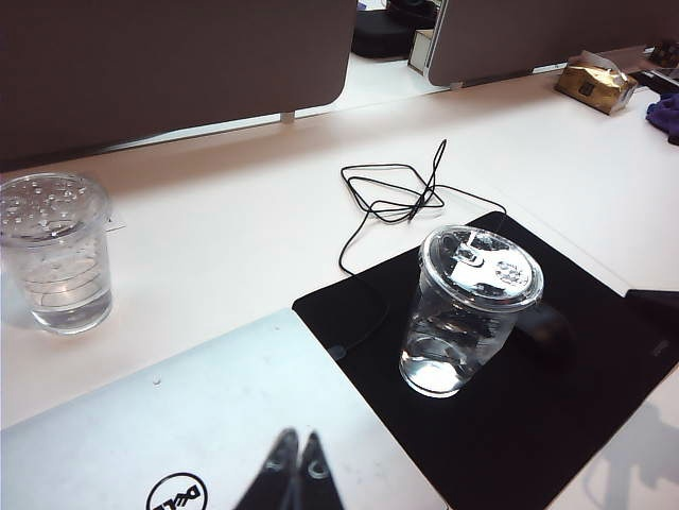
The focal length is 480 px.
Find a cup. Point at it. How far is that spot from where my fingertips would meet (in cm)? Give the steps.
Where the fingertips would meet: at (301, 449), depth ≈ 9.5 cm
Cup: at (480, 278), depth ≈ 35.6 cm
Ahead = object depth - fingertip depth = 35.6 - 9.5 = 26.1 cm
Right of the fingertips ≈ 10.6 cm
Down from the fingertips ≈ -2.1 cm
Distance = √(ahead² + right² + down²) = √(26.1² + 10.6² + (-2.1)²) = 28.2 cm
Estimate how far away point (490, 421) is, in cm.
43.9
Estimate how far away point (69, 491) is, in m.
0.330
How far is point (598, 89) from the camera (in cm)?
102.0
